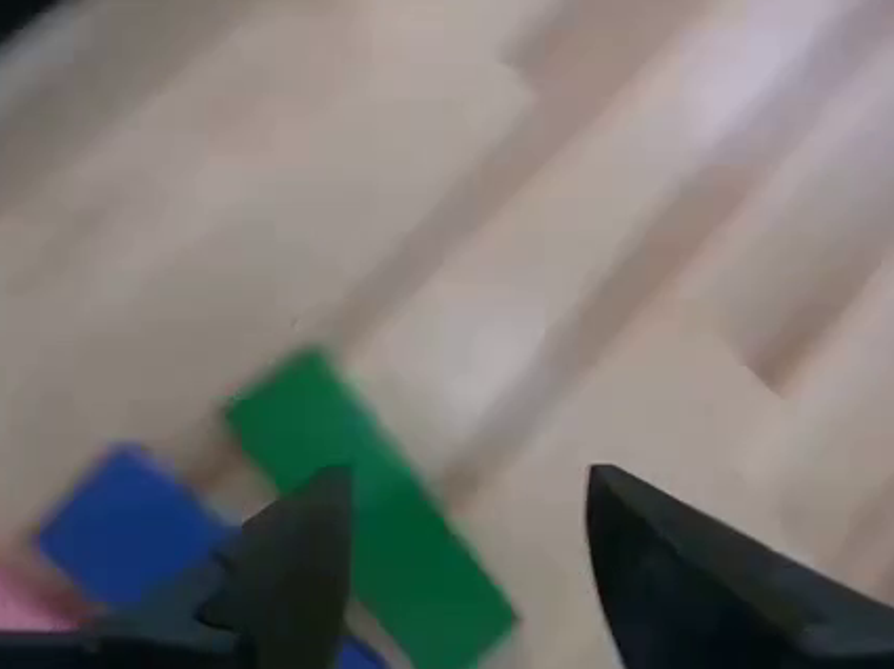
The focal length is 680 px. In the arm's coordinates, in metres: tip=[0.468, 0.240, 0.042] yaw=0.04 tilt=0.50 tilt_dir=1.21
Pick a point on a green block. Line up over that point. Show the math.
Green block: pixel (306, 428)
Where the gripper would land: (431, 489)
Error right in the picture ≈ -0.027 m
Error up in the picture ≈ 0.012 m
Picture right, in the arm's axes = (cos(yaw), sin(yaw)) = (cos(0.04), sin(0.04)) = (0.999, 0.040)
Picture up, in the arm's axes = (-sin(yaw), cos(yaw)) = (-0.040, 0.999)
Move = error right * picture right + error up * picture up = -0.027 * (0.999, 0.040) + 0.012 * (-0.040, 0.999) = (-0.027, 0.011) m
Goal = tip + move = (0.468, 0.240) + (-0.027, 0.011) = (0.441, 0.251) m
Length of the move = sqrt((-0.027)^2 + 0.011^2) = 0.029 m
Lined up before moving (within 0.02 m)? 0.029 >= 0.02, so no
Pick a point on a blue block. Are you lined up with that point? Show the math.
Blue block: pixel (131, 531)
Where the gripper would land: (431, 489)
Error right in the picture ≈ -0.058 m
Error up in the picture ≈ -0.007 m
Picture right, in the arm's axes = (cos(yaw), sin(yaw)) = (cos(0.04), sin(0.04)) = (0.999, 0.040)
Picture up, in the arm's axes = (-sin(yaw), cos(yaw)) = (-0.040, 0.999)
Move = error right * picture right + error up * picture up = -0.058 * (0.999, 0.040) + (-0.007) * (-0.040, 0.999) = (-0.058, -0.009) m
Goal = tip + move = (0.468, 0.240) + (-0.058, -0.009) = (0.410, 0.231) m
Length of the move = sqrt((-0.058)^2 + (-0.009)^2) = 0.059 m
Lined up (within 0.02 m)? 0.059 >= 0.02, so no
